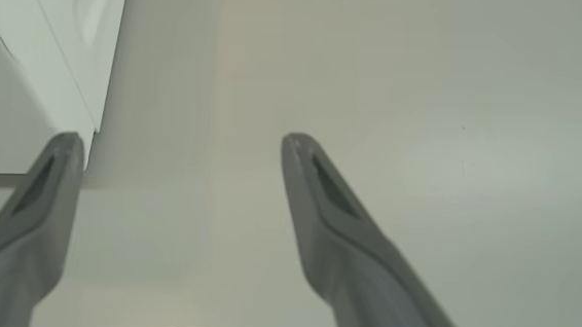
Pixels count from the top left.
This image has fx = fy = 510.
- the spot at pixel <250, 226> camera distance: 0.41 meters
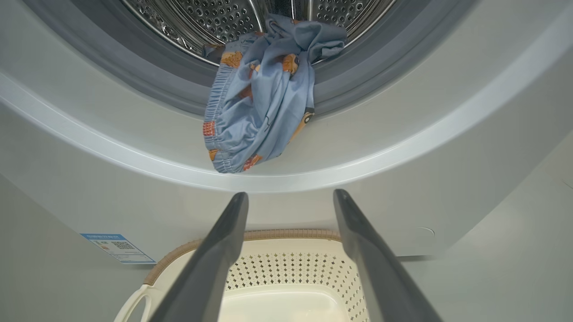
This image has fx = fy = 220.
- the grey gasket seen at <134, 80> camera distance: 0.20 meters
